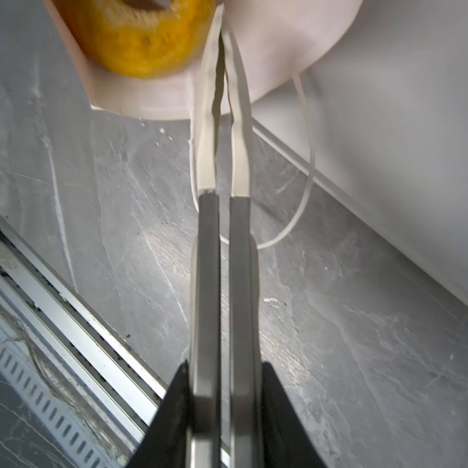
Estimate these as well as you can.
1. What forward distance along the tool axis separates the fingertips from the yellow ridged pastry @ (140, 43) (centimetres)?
13.8 centimetres
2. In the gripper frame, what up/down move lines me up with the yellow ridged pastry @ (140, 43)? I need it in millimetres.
up 110 millimetres
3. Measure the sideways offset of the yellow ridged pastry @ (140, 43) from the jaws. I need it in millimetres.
left 51 millimetres
